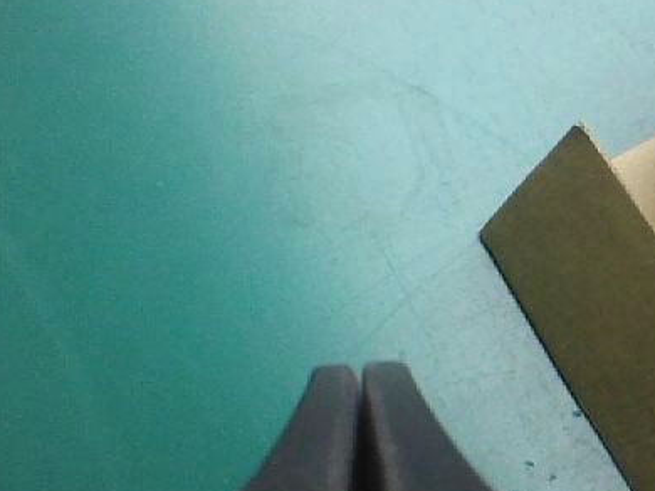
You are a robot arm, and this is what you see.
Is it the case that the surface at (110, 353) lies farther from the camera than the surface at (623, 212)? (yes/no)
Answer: Yes.
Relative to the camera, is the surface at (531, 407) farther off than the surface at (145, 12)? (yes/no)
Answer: No.
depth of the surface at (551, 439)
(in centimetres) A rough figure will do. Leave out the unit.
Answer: 35
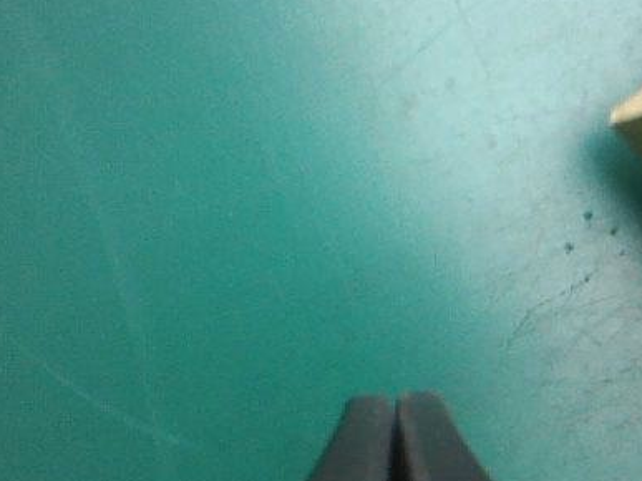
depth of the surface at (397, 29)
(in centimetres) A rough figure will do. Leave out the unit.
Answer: 29
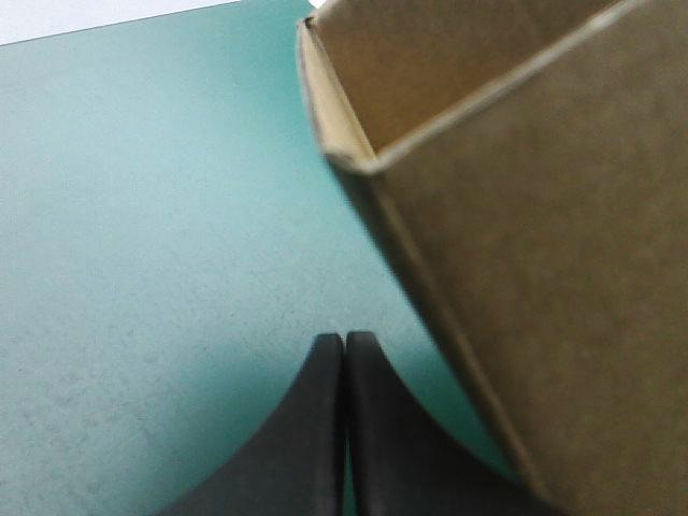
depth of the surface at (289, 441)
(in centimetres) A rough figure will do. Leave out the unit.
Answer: 8
